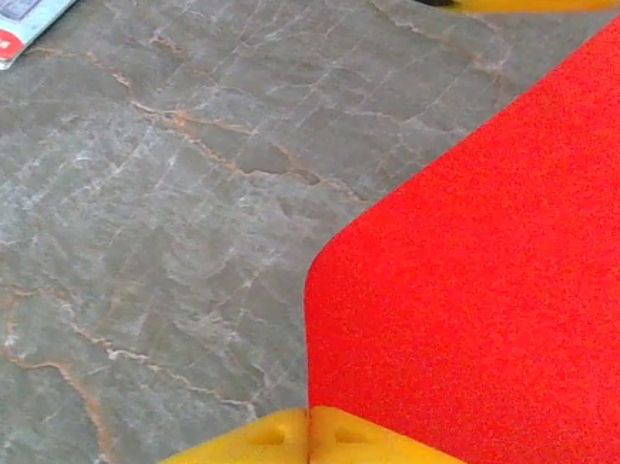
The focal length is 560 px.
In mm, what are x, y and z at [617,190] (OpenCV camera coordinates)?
(84, -12, 151)

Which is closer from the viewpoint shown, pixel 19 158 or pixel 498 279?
pixel 498 279

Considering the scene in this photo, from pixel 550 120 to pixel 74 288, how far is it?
0.164 metres

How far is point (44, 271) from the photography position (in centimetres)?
19.8

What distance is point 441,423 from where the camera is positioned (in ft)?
0.426

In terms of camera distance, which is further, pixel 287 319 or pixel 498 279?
pixel 287 319

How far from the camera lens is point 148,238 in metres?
0.196

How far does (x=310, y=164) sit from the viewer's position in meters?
0.199

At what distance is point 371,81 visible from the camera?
215mm

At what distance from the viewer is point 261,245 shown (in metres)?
0.186

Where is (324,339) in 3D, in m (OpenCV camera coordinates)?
(0.004, 0.028, 0.147)

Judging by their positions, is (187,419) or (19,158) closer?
(187,419)

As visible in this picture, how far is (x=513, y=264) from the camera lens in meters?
0.145

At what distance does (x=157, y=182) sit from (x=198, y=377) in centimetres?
8.0

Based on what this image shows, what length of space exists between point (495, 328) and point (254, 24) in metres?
0.175

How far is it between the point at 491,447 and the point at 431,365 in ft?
0.074

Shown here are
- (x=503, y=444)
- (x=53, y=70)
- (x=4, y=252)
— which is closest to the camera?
(x=503, y=444)

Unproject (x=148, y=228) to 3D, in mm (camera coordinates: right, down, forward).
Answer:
(-57, -1, 199)

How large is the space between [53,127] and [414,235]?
0.553ft

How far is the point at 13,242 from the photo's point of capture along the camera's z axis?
20.8 centimetres

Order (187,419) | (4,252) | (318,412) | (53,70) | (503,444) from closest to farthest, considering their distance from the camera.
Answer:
(318,412), (503,444), (187,419), (4,252), (53,70)

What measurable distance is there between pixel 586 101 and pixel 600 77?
11 millimetres

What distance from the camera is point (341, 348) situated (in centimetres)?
14.4
